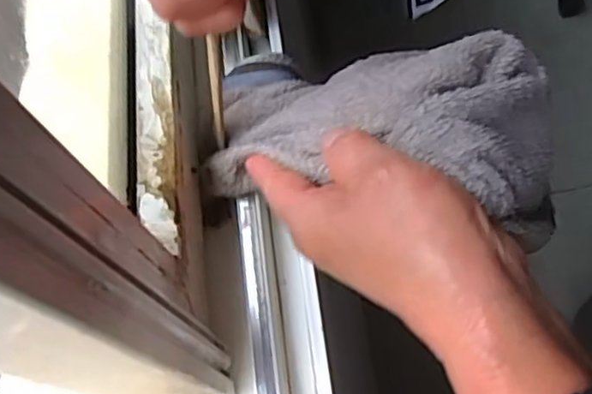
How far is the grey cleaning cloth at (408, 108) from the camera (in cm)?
31.7
